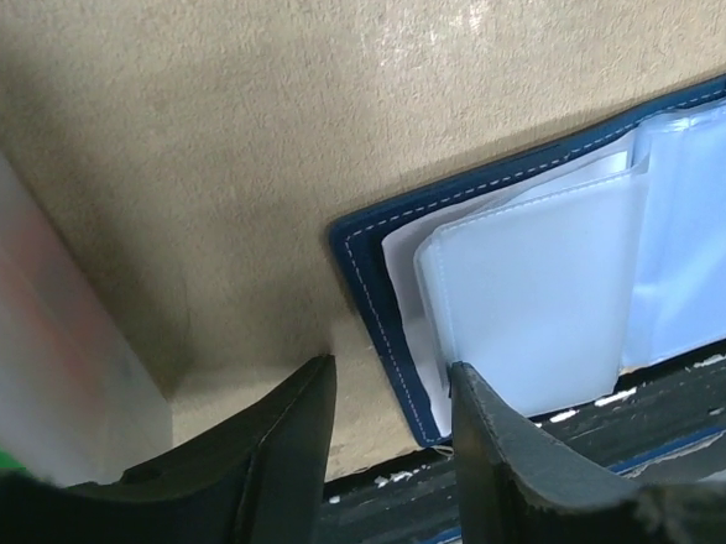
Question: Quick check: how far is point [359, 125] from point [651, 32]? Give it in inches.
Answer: about 2.7 in

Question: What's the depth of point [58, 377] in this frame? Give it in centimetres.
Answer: about 9.1 cm

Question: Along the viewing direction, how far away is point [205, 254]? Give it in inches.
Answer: about 4.7 in

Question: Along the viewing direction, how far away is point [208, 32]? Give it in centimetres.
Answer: about 9.3 cm

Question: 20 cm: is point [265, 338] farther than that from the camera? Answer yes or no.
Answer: no

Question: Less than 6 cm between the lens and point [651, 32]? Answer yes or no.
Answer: no

